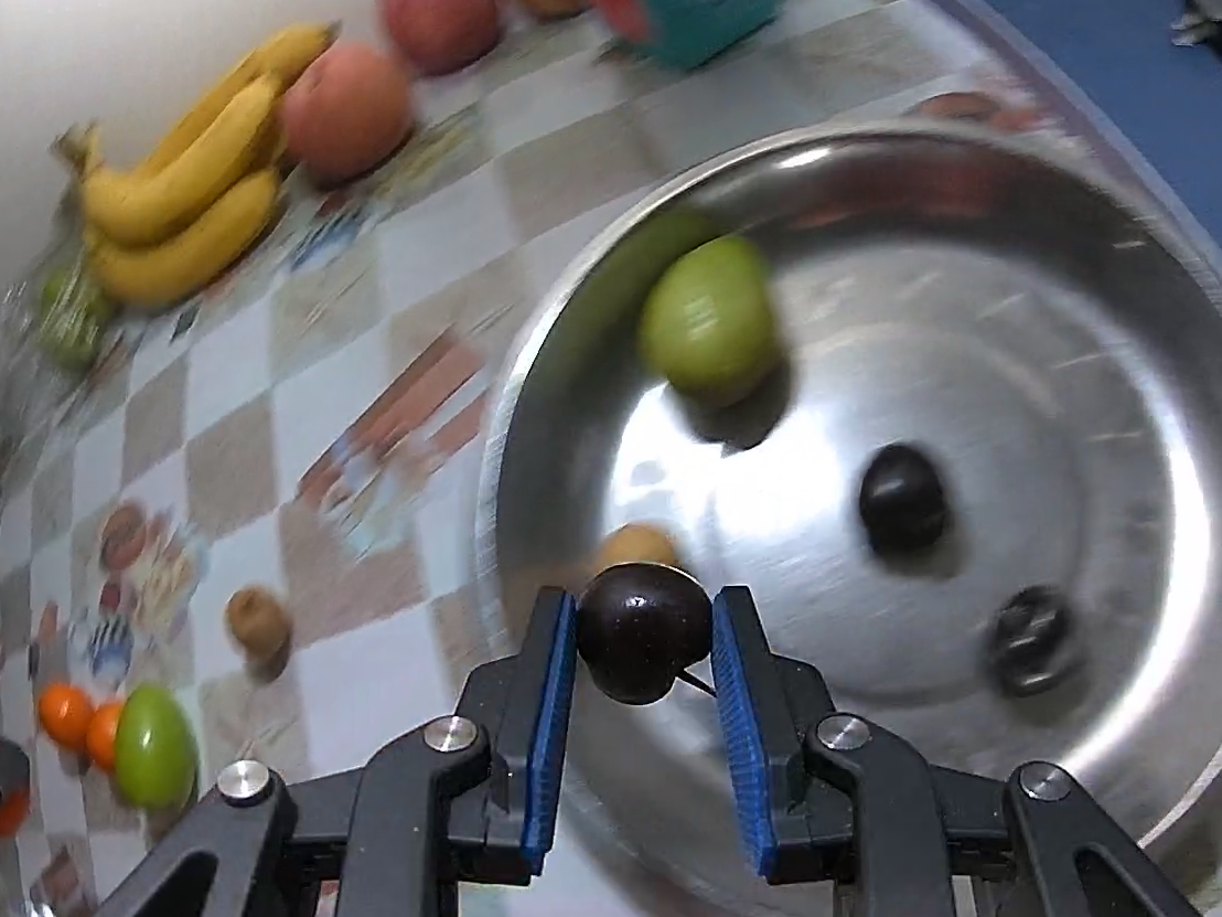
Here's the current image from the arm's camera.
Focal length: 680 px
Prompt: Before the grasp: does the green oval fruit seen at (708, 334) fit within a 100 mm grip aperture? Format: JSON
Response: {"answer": true}

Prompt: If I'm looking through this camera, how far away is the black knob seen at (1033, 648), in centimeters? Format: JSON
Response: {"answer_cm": 13.3}

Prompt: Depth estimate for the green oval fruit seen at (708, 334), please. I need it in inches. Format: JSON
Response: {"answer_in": 7.1}

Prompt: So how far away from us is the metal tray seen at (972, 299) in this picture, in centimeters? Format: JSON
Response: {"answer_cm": 19.2}

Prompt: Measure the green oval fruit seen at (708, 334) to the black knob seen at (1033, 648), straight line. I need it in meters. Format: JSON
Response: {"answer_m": 0.117}

